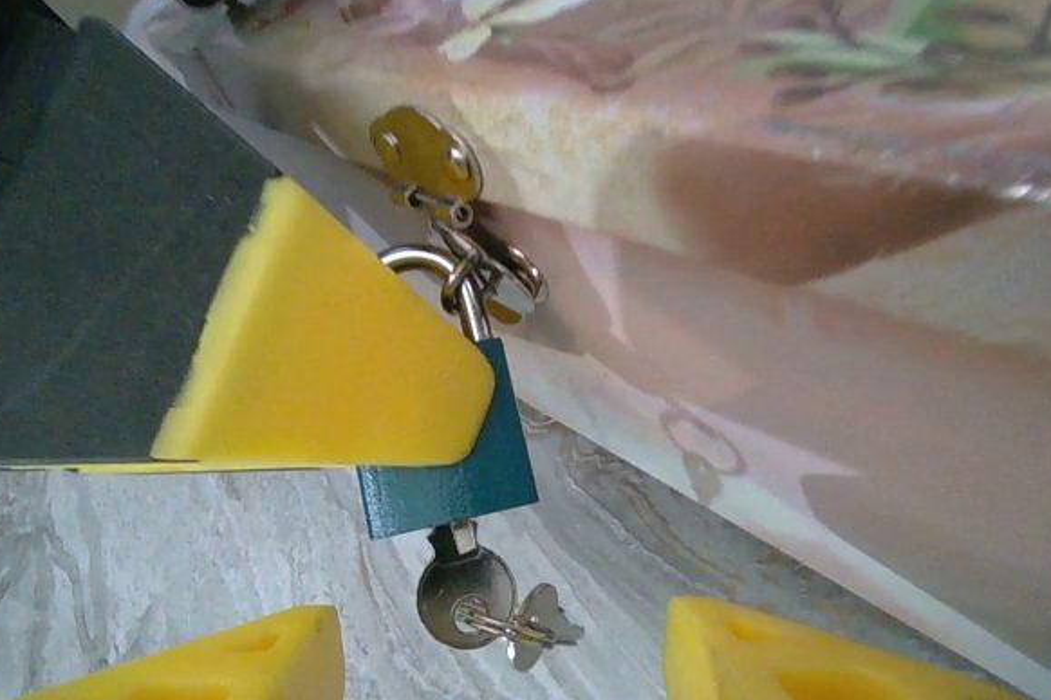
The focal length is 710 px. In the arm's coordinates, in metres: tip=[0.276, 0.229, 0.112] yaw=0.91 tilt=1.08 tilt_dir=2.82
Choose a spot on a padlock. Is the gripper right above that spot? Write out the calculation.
Padlock: at (479, 480)
Where the gripper would land: (726, 697)
Gap right in the image ~ -0.004 m
Gap up in the image ~ 0.023 m
Image right, in the arm's axes = (cos(yaw), sin(yaw)) = (cos(0.91), sin(0.91)) = (0.614, 0.790)
Image up, in the arm's axes = (-sin(yaw), cos(yaw)) = (-0.790, 0.614)
Move = gap right * image right + gap up * image up = -0.004 * (0.614, 0.790) + 0.023 * (-0.790, 0.614) = (-0.021, 0.011) m
New position = tip + move = (0.276, 0.229) + (-0.021, 0.011) = (0.255, 0.240) m
Distance to move = sqrt((-0.021)**2 + 0.011**2) = 0.024 m
Lined up (within 0.02 m)? 0.024 >= 0.02, so no
